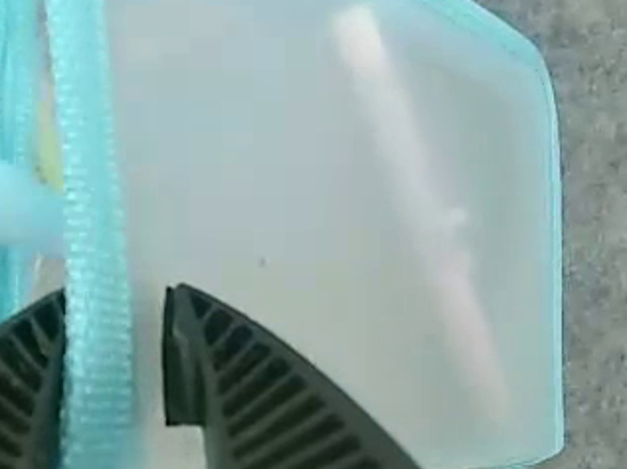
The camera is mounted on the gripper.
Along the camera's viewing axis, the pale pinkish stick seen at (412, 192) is 23.9 centimeters out.
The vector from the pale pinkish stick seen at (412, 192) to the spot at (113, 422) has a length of 13.8 centimeters.
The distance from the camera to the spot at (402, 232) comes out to 23.7 centimeters.
